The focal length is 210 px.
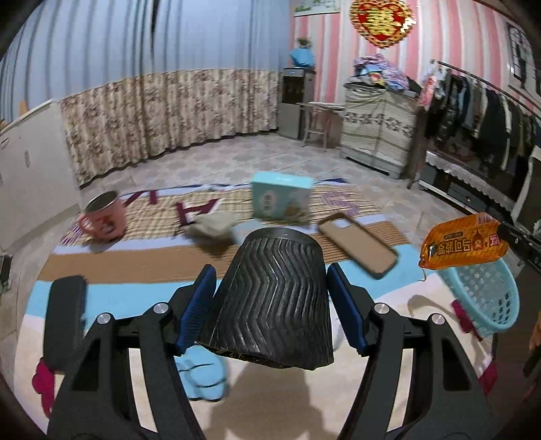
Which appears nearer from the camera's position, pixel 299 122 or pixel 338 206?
pixel 338 206

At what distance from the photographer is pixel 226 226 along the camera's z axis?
11.89 inches

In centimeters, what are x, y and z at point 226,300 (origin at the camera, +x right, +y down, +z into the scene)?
(-1.9, 3.7, 8.4)

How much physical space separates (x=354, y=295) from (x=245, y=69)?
113.21 inches

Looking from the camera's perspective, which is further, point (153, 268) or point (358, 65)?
point (358, 65)

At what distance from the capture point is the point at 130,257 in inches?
10.78

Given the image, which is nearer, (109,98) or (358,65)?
(109,98)

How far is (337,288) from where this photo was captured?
95mm

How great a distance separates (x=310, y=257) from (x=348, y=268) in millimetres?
206

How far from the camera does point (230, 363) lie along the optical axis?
169 mm

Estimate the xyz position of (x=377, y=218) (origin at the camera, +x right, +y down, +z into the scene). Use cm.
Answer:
(22.1, 0.5, 39.0)

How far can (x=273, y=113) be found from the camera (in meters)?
2.816

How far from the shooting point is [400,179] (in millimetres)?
1839

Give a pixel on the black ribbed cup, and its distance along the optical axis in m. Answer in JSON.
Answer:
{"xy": [274, 298], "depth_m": 0.084}

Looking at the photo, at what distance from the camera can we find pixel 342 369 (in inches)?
6.38

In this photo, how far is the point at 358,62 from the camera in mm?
1612

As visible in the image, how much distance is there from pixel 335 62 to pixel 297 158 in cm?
151.8

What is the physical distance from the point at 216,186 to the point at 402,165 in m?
2.009
